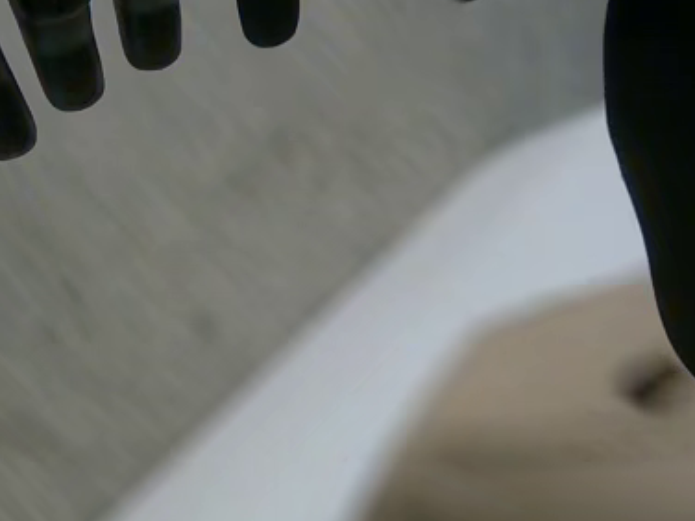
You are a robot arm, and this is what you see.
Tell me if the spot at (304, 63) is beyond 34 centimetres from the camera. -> Yes
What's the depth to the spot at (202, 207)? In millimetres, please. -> I'd say 671 millimetres.
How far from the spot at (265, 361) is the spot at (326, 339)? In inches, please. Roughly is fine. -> About 3 inches.
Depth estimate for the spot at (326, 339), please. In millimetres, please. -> Depth: 644 millimetres.
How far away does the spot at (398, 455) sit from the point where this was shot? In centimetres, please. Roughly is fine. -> It's 37 centimetres away.
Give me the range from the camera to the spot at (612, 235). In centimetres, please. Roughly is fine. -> Its depth is about 46 centimetres.
